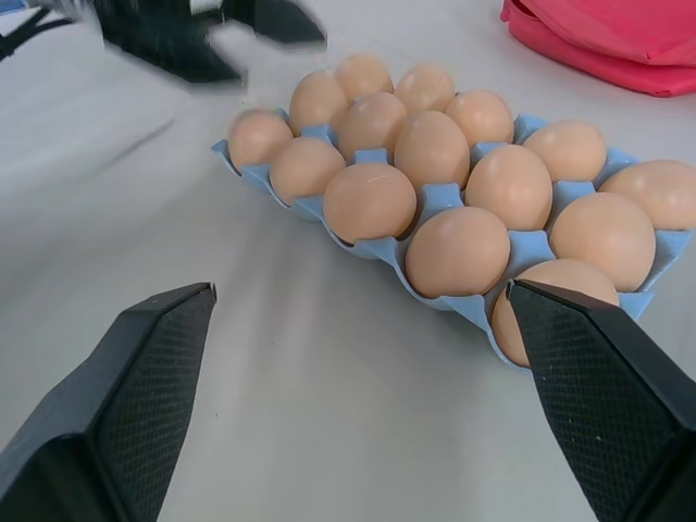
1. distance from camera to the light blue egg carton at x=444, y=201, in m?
About 0.193 m.
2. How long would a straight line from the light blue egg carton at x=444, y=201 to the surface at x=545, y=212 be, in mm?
About 45 mm.
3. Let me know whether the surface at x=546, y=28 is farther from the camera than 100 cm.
No.
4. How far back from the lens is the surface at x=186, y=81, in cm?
About 20.0 cm.
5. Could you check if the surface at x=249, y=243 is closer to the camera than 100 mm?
No.
